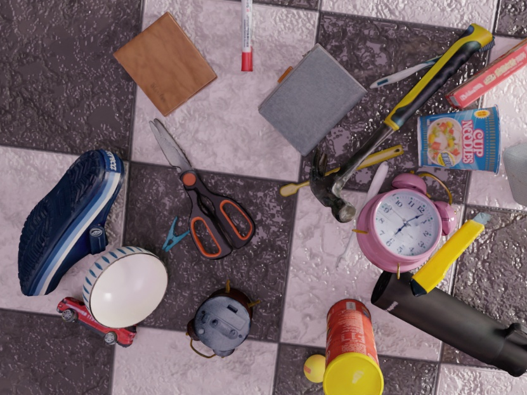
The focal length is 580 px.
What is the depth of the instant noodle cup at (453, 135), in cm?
81.2
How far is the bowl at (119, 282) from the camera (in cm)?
83.5
